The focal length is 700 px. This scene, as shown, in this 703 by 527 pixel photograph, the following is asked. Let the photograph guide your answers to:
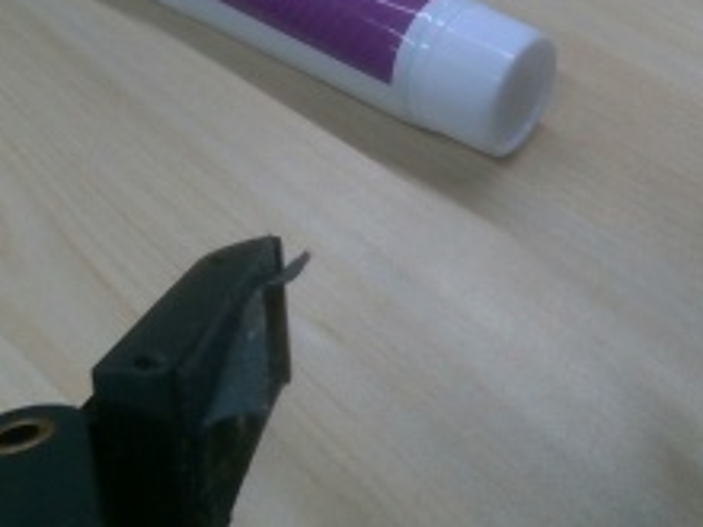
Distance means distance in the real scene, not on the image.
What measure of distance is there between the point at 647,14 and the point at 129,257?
13.8 centimetres

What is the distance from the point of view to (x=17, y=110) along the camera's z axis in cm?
19.0

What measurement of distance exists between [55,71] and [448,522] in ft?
0.51

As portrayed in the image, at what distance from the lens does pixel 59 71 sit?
195 millimetres

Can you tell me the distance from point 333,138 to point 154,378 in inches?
4.25

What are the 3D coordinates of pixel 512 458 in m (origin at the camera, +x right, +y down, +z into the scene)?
(0.029, 0.035, 0.123)

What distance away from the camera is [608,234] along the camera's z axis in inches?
5.51

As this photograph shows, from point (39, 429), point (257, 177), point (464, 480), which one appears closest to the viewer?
point (39, 429)

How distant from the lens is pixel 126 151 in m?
0.18

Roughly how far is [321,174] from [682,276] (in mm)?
82

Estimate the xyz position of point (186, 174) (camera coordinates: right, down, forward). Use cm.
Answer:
(-3.8, -2.1, 16.9)

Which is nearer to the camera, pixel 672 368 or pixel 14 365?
pixel 672 368

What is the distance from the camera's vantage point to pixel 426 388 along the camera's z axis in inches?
5.22

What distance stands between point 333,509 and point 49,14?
16.3 cm

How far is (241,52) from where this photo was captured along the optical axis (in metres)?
0.19

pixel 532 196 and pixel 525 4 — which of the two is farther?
pixel 525 4

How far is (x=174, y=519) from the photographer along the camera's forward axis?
0.07 metres

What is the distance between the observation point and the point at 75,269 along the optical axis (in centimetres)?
16.2

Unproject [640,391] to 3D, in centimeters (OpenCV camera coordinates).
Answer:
(5.4, 2.4, 12.3)

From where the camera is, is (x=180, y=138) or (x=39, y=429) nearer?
(x=39, y=429)

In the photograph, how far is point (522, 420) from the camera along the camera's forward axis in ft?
0.41

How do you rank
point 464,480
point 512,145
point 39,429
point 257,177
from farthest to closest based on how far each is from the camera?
point 257,177 → point 512,145 → point 464,480 → point 39,429
